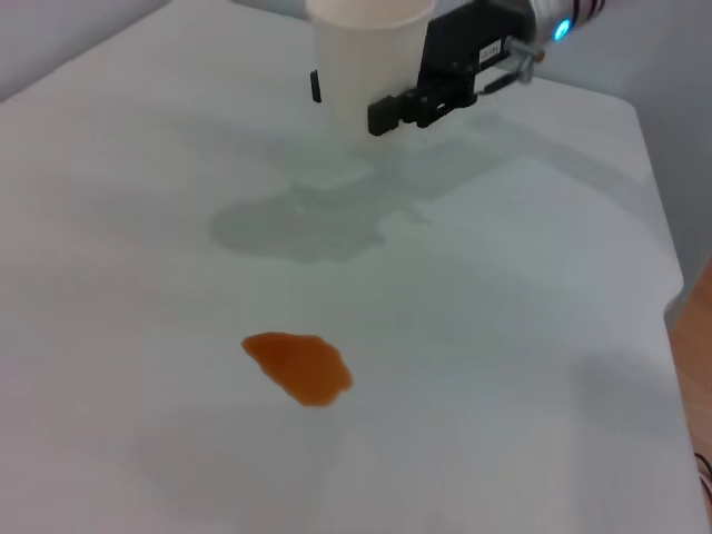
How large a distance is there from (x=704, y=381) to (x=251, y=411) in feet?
4.785

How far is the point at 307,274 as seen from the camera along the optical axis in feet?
1.562

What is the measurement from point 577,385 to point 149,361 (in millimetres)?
265

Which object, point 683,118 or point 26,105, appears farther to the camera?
point 683,118

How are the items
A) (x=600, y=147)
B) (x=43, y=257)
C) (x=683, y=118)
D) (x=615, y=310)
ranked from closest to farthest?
(x=43, y=257), (x=615, y=310), (x=600, y=147), (x=683, y=118)

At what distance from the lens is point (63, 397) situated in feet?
1.182

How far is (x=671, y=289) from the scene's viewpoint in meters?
0.539

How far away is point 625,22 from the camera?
2.598 feet

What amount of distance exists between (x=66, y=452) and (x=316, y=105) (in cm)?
45.4

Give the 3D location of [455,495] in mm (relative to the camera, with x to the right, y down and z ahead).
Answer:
(55, 117, 354)

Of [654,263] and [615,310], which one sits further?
[654,263]

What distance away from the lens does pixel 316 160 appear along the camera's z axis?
0.605 meters

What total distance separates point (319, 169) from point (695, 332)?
1.417 metres

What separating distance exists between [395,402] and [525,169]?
0.349 metres

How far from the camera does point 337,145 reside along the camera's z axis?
63.4 centimetres

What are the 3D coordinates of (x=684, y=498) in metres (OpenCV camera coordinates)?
(0.186, 0.127, 0.378)

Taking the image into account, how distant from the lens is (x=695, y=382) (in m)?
1.535

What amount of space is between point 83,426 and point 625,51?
73.8cm

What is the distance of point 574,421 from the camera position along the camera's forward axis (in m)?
0.410

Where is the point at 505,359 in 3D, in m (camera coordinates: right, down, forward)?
(0.102, 0.059, 0.442)

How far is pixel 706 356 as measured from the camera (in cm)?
161.5

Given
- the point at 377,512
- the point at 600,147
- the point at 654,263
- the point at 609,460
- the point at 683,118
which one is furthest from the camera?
the point at 683,118
